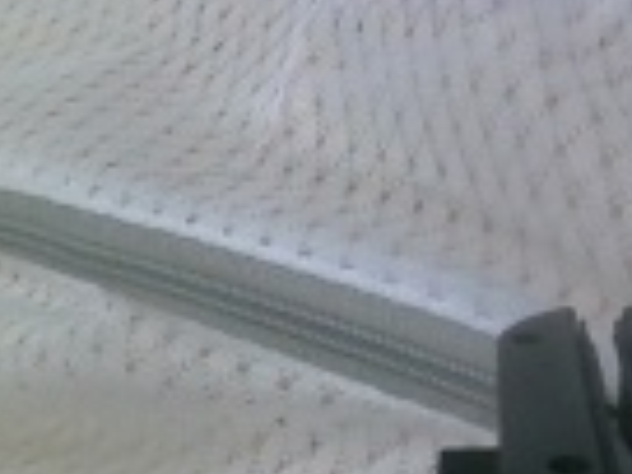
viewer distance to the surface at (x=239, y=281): 154 mm
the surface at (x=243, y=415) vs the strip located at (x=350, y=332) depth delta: 30 mm
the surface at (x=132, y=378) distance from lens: 177 mm
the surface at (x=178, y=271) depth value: 161 mm
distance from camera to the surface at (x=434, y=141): 166 mm
